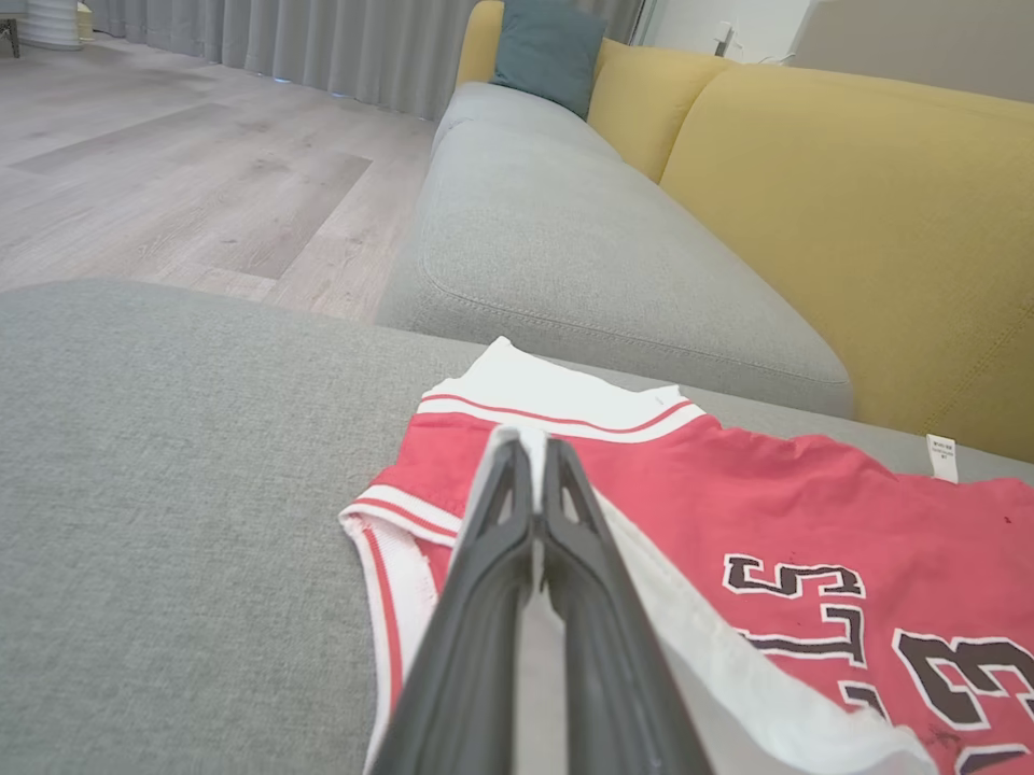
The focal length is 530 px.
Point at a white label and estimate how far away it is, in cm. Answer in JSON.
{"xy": [938, 445], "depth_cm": 36.1}
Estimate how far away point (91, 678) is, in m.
0.138
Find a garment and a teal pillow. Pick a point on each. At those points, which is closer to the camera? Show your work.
Garment: at (905, 585), depth: about 24.3 cm
Teal pillow: at (550, 33), depth: about 228.1 cm
Compare the depths: 24.3 < 228.1
Closer to the camera: garment
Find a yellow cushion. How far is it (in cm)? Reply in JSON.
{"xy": [977, 229], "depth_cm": 56.8}
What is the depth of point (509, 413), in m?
0.268
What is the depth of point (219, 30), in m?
2.871
